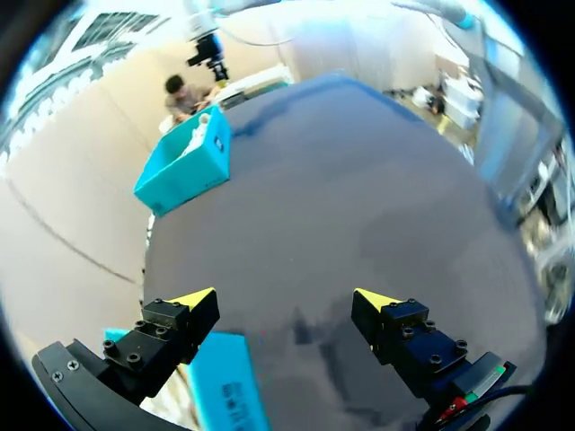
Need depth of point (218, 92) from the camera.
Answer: 154.0 centimeters.
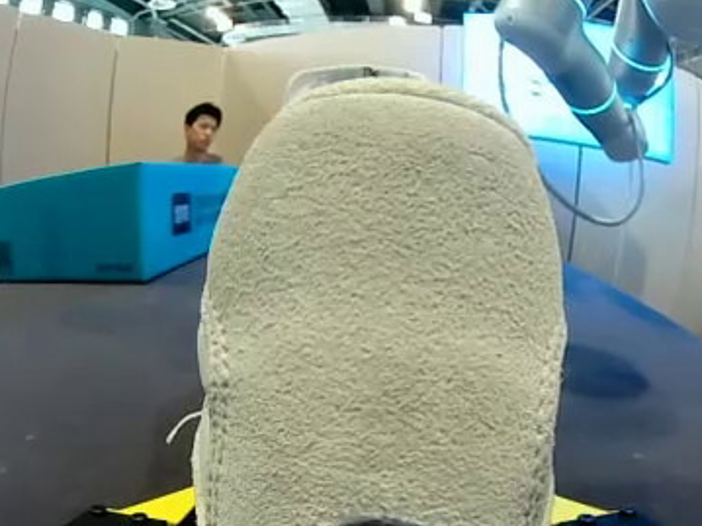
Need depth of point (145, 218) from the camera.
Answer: 43.4 centimeters.
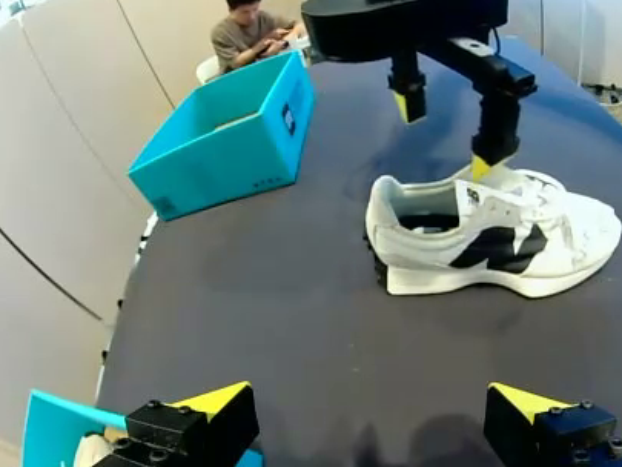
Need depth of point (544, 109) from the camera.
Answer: 47.5 centimeters.
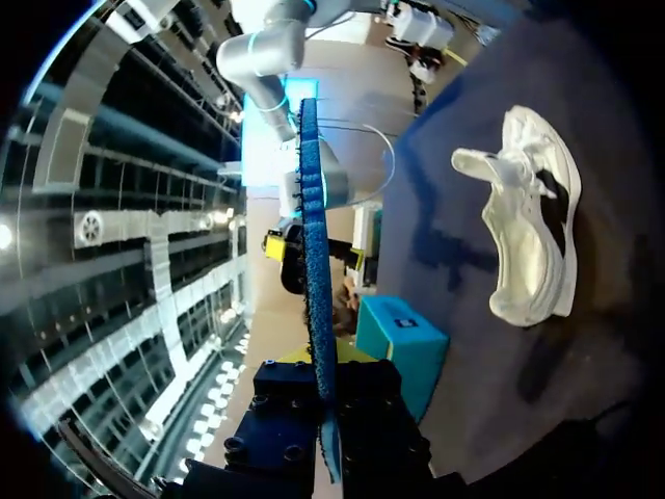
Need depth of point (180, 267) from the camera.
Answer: 498.2 centimeters.
